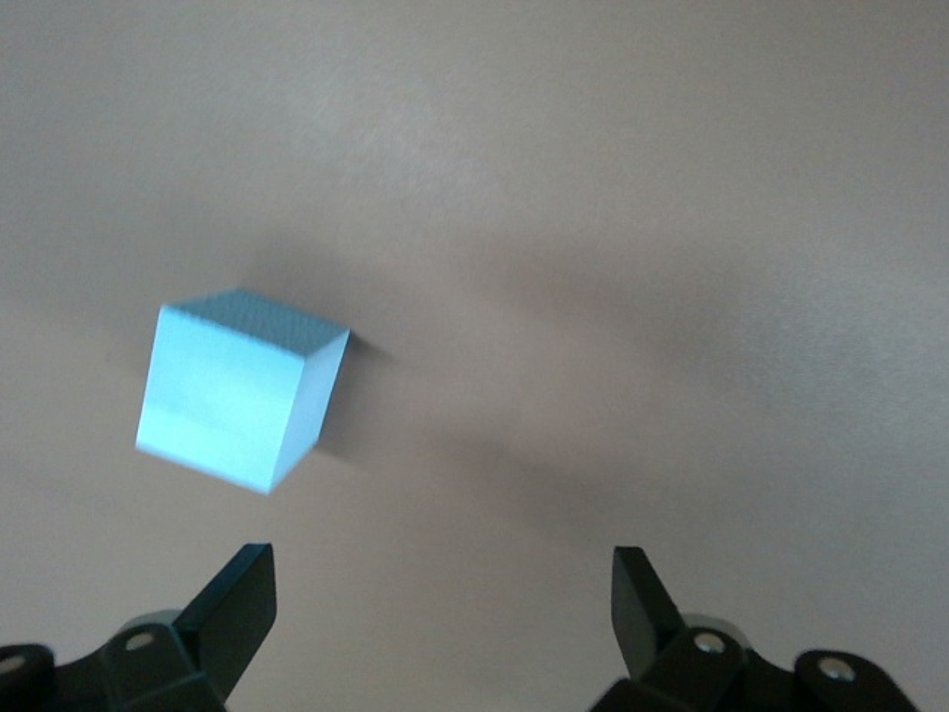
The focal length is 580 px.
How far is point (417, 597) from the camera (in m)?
0.310
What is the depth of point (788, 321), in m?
0.259
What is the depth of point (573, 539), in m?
0.294
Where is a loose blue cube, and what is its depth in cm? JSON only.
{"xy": [239, 392], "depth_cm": 22.5}
